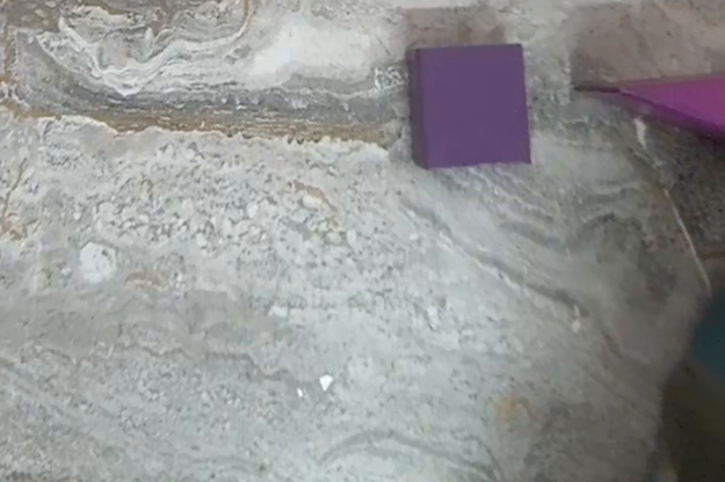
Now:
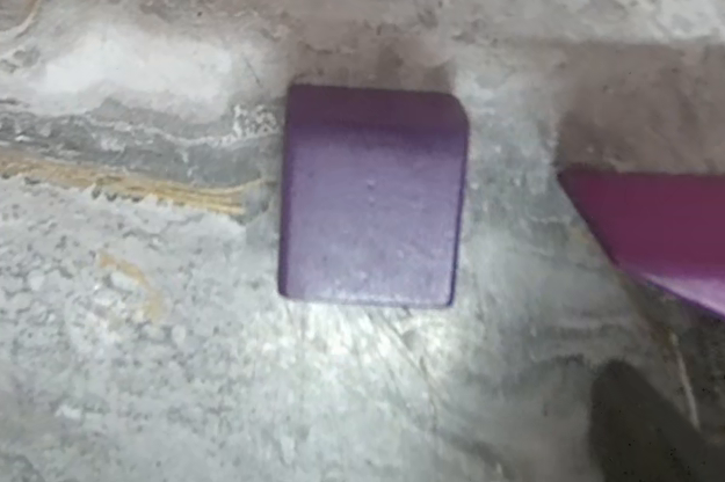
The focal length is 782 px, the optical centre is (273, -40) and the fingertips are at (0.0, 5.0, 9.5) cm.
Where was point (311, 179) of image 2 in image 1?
[433, 95]
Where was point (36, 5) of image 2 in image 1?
[247, 18]
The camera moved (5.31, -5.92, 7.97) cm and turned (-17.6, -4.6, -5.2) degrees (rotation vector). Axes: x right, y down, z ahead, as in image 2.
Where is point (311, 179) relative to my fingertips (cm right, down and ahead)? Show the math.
In image 1: (433, 95)
Lens distortion: small
Corrected for the turn = (433, 95) rotated by (17.6, 4.6, 5.2) degrees = (496, -130)
Parallax in y = -130 - 179 = -309 px
Pixels from centre = -130 - (-40) = -90 px
Depth = (focal length * move down - pixels from centre * move ahead) / parallax = (782 * (-5.92) - (-90) * 7.97) / (-309) = (-4629.44 - (-717.3)) / (-309) = -3912.14 / (-309) = 12.7 cm
Right of the camera: about 0.6 cm
Down from the camera: about 3.3 cm
From the fingertips = (right, down, depth) - fingertips = (0.6, 3.3, 12.7) - (0.0, 5.0, 9.5) = (0.6, -1.7, 3.2) cm
Between the fingers? no
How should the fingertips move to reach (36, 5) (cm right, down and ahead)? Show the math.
In image 1: (247, 18)
Lens distortion: small
Corrected for the turn = (247, 18) rotated by (17.6, 4.6, 5.2) degrees = (316, -225)
Parallax in x = 316 - 36 = 280 px
Pixels from centre = 316 - 273 = 43 px
Depth = (focal length * move right - pixels from centre * move ahead) / parallax = (782 * 5.31 - 43 * 7.97) / 280 = (4152.42 - 342.71) / 280 = 3809.71 / 280 = 13.6 cm
Right of the camera = (x - centre x) * depth / focal length = (36 - 273) * 13.6 / 782 = -4.1 cm
Down from the camera = (y - centre y) * depth / focal length = (5 - (-40)) * 13.6 / 782 = 0.8 cm
From the fingertips = (right, down, depth) - fingertips = (-4.1, 0.8, 13.6) - (0.0, 5.0, 9.5) = (-4.1, -4.2, 4.1) cm
Between the fingers? no
